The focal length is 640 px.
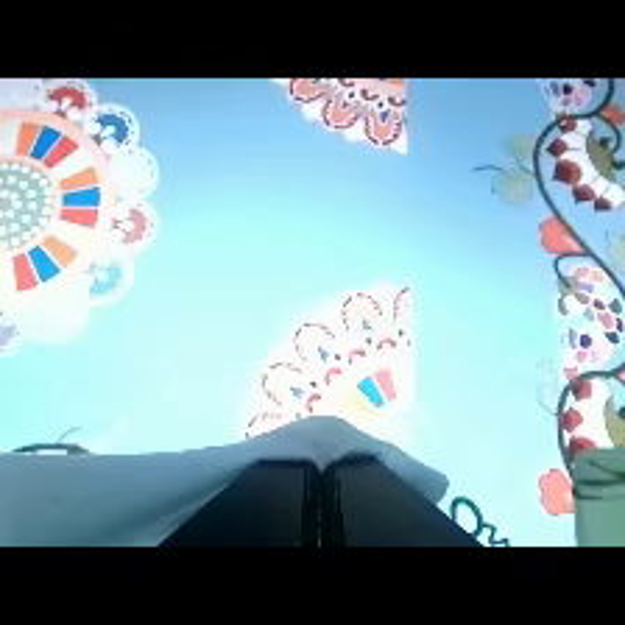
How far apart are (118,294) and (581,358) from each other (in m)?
0.47

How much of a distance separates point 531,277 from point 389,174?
0.18 m

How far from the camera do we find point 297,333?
2.113 ft

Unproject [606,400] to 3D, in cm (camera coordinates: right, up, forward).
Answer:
(32.7, -5.2, 63.0)

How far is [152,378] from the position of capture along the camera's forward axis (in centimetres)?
63.1

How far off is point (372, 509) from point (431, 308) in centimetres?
56.1

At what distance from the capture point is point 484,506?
60.3 cm

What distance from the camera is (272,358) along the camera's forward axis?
0.64 m

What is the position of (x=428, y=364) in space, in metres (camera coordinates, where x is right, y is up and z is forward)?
(0.154, -0.016, 0.637)

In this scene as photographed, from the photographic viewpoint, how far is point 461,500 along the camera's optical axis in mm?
604

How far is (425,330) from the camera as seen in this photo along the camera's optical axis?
646mm

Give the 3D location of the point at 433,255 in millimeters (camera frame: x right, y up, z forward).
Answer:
(167, 96, 665)

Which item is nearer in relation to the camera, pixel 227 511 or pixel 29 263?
pixel 227 511

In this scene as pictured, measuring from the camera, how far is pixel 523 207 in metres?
0.69

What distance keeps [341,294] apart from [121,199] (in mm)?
255

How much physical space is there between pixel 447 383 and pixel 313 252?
19.0 cm

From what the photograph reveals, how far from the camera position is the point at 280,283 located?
2.153 feet

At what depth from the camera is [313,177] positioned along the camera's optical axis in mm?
691

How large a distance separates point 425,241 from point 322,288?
12.1 centimetres
